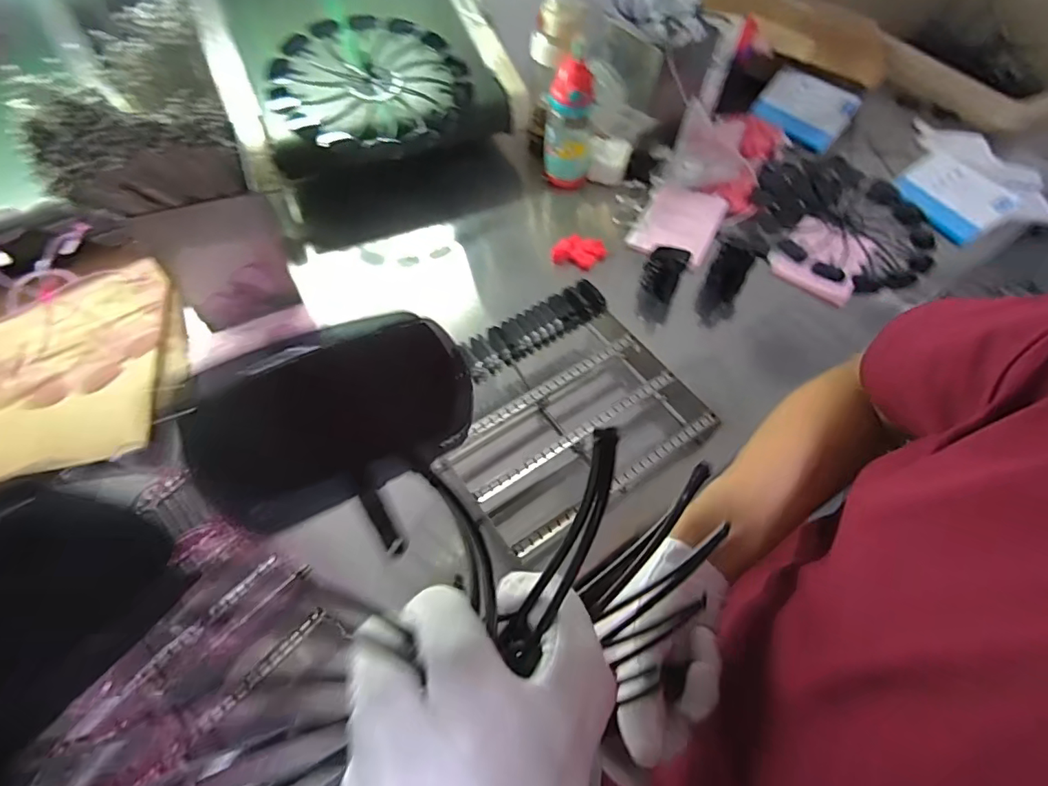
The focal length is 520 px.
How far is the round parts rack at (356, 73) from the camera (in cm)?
88.4
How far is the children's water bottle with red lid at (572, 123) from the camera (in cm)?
90.9
